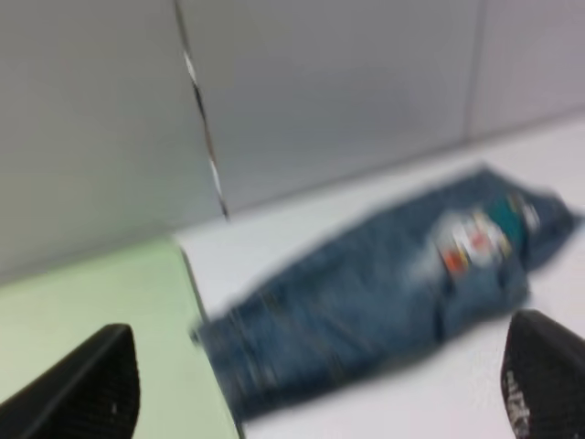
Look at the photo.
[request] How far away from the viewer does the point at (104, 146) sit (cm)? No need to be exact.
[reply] 61 centimeters
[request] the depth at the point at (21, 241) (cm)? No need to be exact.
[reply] 64 centimeters
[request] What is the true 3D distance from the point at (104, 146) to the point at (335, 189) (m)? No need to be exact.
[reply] 0.31 meters
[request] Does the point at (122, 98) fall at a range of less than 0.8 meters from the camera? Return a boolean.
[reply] True
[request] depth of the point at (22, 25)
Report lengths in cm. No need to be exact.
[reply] 50 centimeters
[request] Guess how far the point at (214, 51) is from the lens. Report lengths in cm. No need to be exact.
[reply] 58 centimeters
